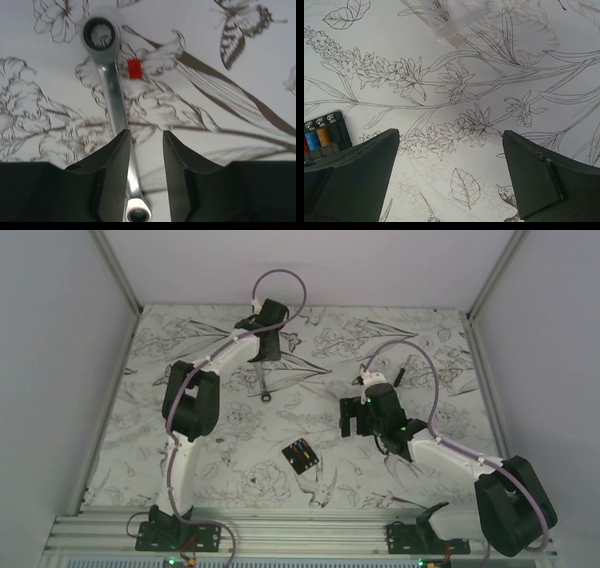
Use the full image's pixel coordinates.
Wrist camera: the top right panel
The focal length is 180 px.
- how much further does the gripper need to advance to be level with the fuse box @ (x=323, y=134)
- 2.6 centimeters.
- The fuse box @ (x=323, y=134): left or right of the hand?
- Left.
